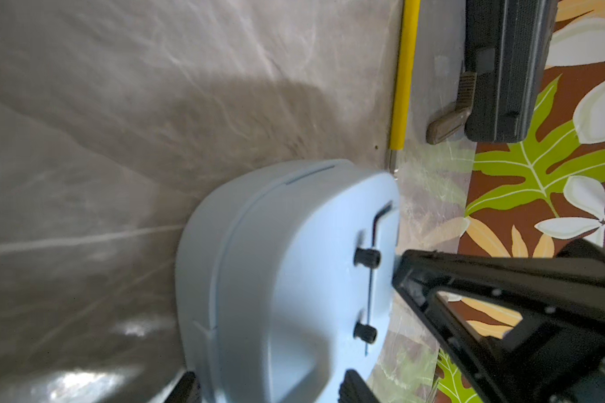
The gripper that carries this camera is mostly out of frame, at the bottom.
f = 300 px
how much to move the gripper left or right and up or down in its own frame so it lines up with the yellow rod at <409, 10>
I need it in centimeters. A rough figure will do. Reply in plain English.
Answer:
To center the yellow rod at <409, 10> on the tool axis, the gripper moves 9 centimeters to the right and 11 centimeters up.
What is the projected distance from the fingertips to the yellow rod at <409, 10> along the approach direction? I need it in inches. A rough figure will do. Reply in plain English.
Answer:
Ignoring sideways offset, the yellow rod at <409, 10> is ahead of the fingertips along the gripper's pointing direction by 6 inches.
